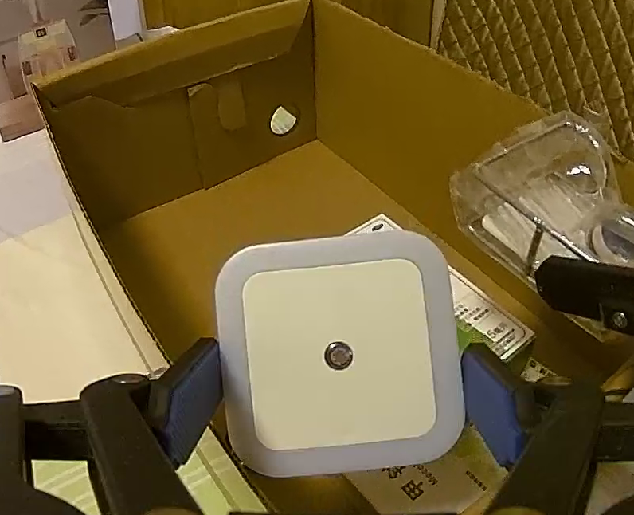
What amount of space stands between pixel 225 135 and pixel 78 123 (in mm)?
113

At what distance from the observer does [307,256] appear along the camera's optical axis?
156mm

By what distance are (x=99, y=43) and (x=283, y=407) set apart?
46.1 centimetres

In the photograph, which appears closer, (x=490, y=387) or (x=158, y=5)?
(x=490, y=387)

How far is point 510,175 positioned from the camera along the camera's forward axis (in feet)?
0.660

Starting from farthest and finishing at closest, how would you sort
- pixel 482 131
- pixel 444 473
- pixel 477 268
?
pixel 477 268 → pixel 482 131 → pixel 444 473

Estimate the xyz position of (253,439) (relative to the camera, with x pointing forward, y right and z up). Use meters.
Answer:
(0.146, -0.016, -0.046)

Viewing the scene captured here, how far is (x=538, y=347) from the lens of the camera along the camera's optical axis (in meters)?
0.331

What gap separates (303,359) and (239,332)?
0.059 ft

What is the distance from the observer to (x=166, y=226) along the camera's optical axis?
417 millimetres

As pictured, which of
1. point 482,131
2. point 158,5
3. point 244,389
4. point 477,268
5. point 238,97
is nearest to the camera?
point 244,389

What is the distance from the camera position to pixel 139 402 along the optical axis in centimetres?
10.6

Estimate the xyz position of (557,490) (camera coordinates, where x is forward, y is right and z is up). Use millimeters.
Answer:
(66, 30, -30)

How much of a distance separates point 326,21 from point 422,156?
0.121 meters

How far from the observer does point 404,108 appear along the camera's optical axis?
37.2 cm

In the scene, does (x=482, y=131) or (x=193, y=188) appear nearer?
(x=482, y=131)

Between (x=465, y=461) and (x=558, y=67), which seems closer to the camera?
(x=465, y=461)

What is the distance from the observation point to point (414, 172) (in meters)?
0.396

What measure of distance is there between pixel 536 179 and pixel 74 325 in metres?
0.289

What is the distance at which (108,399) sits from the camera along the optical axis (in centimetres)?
9.7

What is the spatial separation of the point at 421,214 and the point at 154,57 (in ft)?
0.690

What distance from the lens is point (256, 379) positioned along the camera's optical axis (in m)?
0.149

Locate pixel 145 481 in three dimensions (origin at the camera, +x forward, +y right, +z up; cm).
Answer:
(7.1, -2.2, -2.9)
